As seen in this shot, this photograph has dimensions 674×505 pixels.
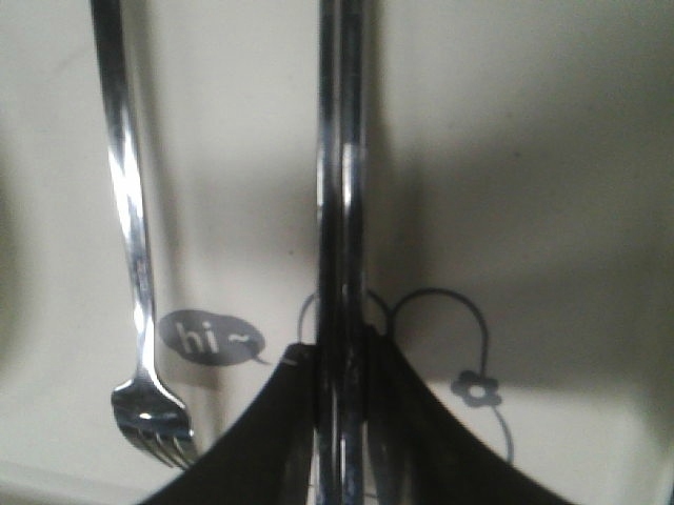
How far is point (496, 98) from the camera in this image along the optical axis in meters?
0.102

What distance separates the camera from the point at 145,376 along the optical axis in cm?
14.2

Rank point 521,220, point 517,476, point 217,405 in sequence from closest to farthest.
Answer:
point 517,476, point 521,220, point 217,405

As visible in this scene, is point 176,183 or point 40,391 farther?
point 40,391

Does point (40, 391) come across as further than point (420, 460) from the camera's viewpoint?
Yes

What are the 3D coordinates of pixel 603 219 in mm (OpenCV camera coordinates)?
(55, -4, 106)

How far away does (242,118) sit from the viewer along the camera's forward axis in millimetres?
117

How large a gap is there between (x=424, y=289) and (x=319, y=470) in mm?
48

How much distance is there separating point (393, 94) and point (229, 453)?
7.4cm

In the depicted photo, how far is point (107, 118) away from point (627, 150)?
11.2cm

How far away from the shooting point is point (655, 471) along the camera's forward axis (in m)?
0.126

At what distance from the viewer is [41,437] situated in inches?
7.33

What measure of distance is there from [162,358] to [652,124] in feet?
0.441

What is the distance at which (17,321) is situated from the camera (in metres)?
0.163

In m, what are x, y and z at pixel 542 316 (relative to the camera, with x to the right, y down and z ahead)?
(0.047, 0.017, 0.117)

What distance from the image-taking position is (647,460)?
4.90 inches

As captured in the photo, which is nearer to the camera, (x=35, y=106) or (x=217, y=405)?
(x=35, y=106)

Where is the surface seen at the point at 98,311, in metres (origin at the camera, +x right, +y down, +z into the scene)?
(-0.069, 0.021, 0.153)

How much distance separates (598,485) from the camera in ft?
0.430

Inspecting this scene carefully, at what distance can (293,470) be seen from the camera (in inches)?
3.01

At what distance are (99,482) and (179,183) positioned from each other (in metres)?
0.127

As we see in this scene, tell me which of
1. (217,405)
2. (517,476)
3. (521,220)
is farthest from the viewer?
(217,405)

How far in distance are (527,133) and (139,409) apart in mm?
123
